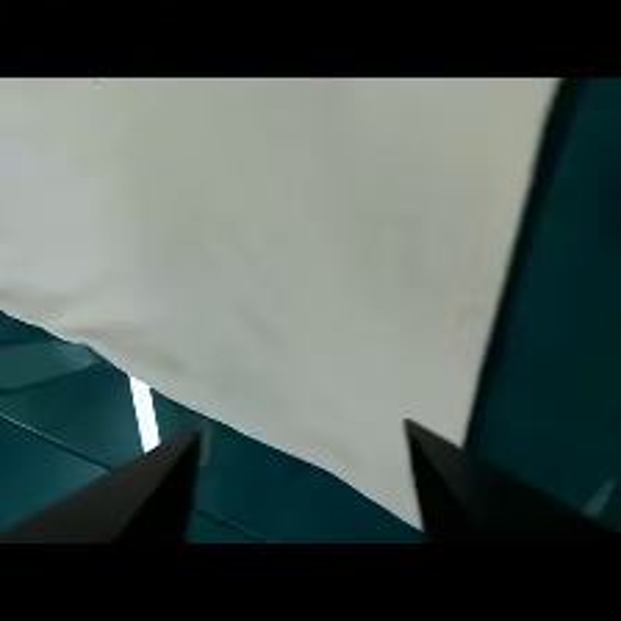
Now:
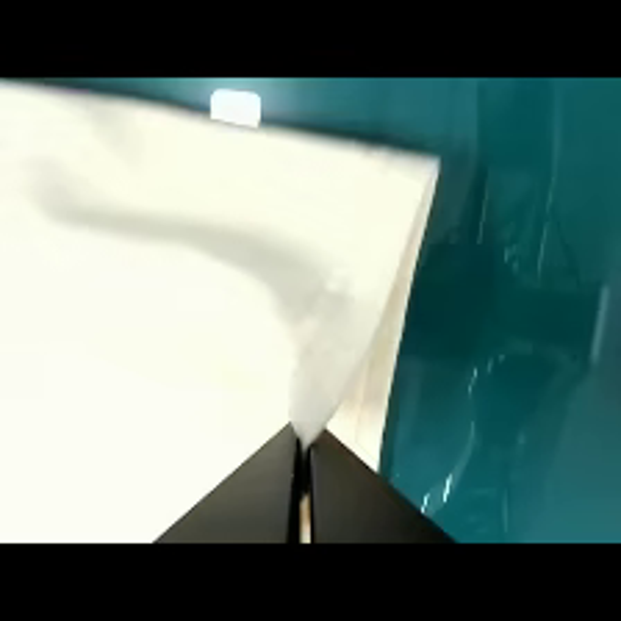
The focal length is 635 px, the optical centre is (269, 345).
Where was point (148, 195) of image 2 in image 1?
out of view
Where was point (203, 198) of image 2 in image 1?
out of view
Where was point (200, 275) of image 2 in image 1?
out of view
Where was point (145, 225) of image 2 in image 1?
out of view
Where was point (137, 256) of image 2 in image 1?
out of view
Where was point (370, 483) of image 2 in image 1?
on the gripper
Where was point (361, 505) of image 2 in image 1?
on the gripper
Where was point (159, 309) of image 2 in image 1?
out of view
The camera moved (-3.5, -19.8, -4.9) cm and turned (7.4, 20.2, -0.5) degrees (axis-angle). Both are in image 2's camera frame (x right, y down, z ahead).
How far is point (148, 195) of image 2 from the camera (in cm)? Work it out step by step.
Same point in image 1: out of view, so can't triangulate
Depth by eye: about 23.2 cm
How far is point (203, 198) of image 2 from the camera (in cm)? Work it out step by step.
Same point in image 1: out of view, so can't triangulate
Depth by eye: about 22.9 cm
